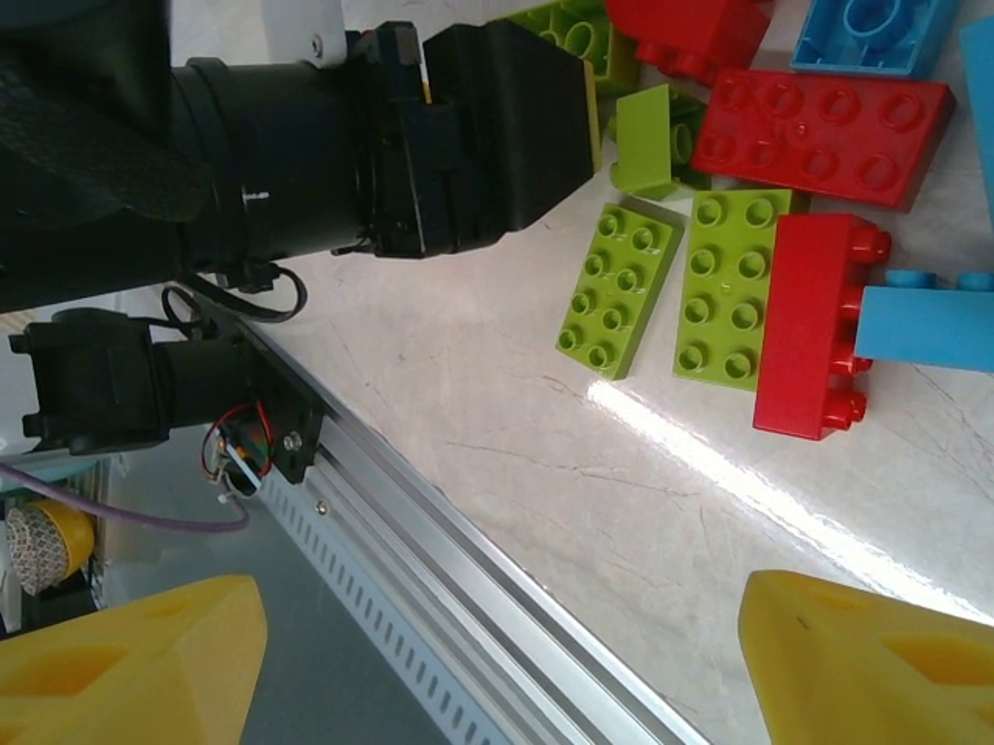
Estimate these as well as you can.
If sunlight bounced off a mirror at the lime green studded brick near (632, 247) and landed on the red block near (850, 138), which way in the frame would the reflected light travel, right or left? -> right
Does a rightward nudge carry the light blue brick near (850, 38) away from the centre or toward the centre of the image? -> away from the centre
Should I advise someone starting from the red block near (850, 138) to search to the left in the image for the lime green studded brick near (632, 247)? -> yes
